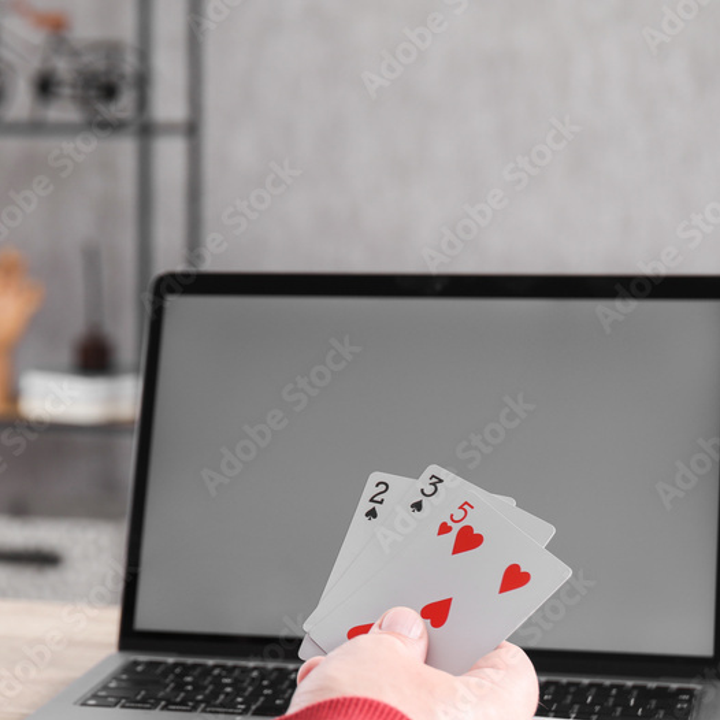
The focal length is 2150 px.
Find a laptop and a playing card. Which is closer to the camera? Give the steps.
Laptop: pixel (407, 405), depth ~ 101.3 cm
Playing card: pixel (452, 579), depth ~ 80.3 cm
Comparison: 80.3 < 101.3
Closer: playing card
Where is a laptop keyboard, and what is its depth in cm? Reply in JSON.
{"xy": [281, 687], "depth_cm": 95.5}
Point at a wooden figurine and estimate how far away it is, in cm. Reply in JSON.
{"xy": [3, 325], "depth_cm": 228.6}
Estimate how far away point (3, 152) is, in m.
2.402
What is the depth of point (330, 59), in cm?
225.4
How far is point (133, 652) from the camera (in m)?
1.026
